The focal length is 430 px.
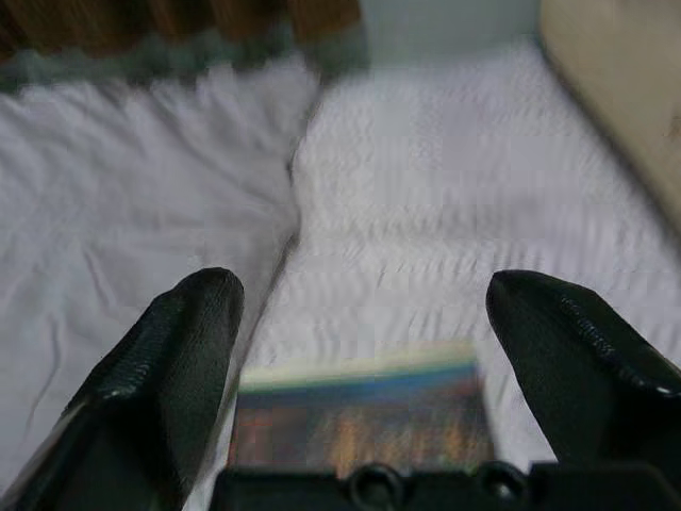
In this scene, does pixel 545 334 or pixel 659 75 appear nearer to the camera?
pixel 545 334

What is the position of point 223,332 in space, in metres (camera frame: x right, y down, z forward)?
(-0.025, 0.017, 0.092)

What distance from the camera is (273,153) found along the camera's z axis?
0.618 metres

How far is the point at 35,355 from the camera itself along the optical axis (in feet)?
1.365

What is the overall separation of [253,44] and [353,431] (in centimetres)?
77.8

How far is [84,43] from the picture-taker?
0.789 m

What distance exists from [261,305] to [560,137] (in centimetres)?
45.1

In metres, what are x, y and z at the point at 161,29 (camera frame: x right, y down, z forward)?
(-0.331, -0.411, 0.789)

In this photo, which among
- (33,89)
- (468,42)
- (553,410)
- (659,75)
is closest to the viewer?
(553,410)

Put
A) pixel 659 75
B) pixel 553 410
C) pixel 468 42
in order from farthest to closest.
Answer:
pixel 468 42, pixel 659 75, pixel 553 410

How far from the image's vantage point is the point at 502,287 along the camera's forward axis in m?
0.097

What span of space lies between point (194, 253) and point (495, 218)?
340 millimetres

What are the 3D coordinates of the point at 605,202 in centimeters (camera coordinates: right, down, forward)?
(29.0, -5.4, 46.8)

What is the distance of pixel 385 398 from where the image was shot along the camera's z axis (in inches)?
13.49

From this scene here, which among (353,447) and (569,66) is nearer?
(353,447)

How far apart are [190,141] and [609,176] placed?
0.592 meters

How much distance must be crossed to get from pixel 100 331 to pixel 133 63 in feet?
2.369

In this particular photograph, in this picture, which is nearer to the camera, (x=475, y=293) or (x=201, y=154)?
(x=475, y=293)

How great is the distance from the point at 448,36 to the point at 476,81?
0.156m

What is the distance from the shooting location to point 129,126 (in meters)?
0.779

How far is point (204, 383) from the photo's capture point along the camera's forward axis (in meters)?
0.078

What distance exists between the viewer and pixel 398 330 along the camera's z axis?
392 mm

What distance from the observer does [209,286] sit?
8.7 cm
